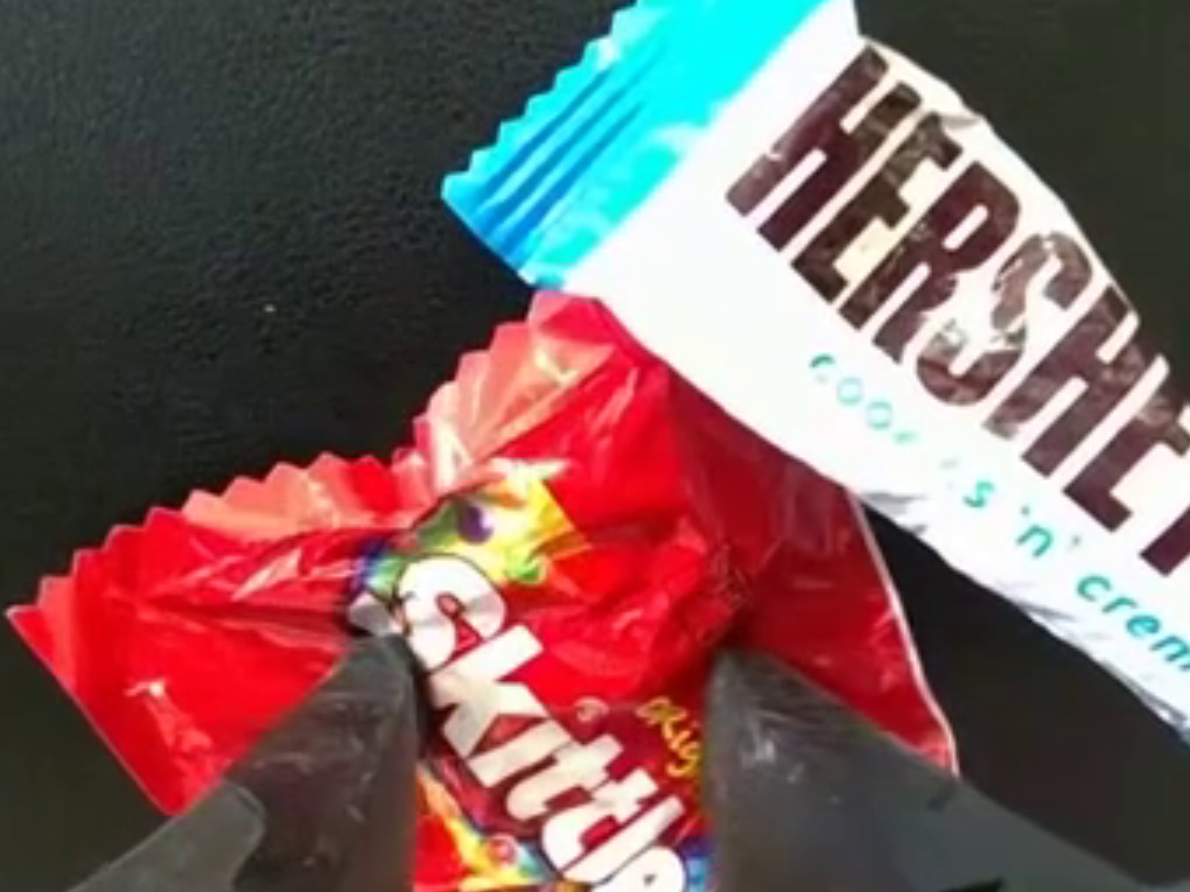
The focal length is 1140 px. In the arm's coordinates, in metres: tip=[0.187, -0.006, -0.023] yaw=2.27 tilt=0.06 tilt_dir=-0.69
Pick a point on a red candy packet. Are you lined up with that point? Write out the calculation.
Red candy packet: at (516, 704)
Where the gripper would land: (556, 700)
Error right in the picture ≈ -0.004 m
Error up in the picture ≈ 0.001 m
Picture right, in the arm's axes = (cos(yaw), sin(yaw)) = (cos(2.27), sin(2.27)) = (-0.644, 0.765)
Picture up, in the arm's axes = (-sin(yaw), cos(yaw)) = (-0.765, -0.644)
Move = error right × picture right + error up × picture up = -0.004 × (-0.644, 0.765) + 0.001 × (-0.765, -0.644) = (0.002, -0.004) m
Target = tip + move = (0.187, -0.006) + (0.002, -0.004) = (0.189, -0.010) m
Length of the move = √(0.002² + (-0.004)²) = 0.004 m
Lined up (within 0.02 m)? 0.004 < 0.02, so yes
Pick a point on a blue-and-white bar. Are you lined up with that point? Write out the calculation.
Blue-and-white bar: at (1076, 428)
Where the gripper would land: (556, 700)
Error right in the picture ≈ 0.041 m
Error up in the picture ≈ 0.030 m
Picture right, in the arm's axes = (cos(yaw), sin(yaw)) = (cos(2.27), sin(2.27)) = (-0.644, 0.765)
Picture up, in the arm's axes = (-sin(yaw), cos(yaw)) = (-0.765, -0.644)
Move = error right × picture right + error up × picture up = 0.041 × (-0.644, 0.765) + 0.030 × (-0.765, -0.644) = (-0.049, 0.012) m
Target = tip + move = (0.187, -0.006) + (-0.049, 0.012) = (0.138, 0.006) m
Length of the move = √((-0.049)² + 0.012²) = 0.050 m
Lined up (within 0.02 m)? 0.050 ≥ 0.02, so no
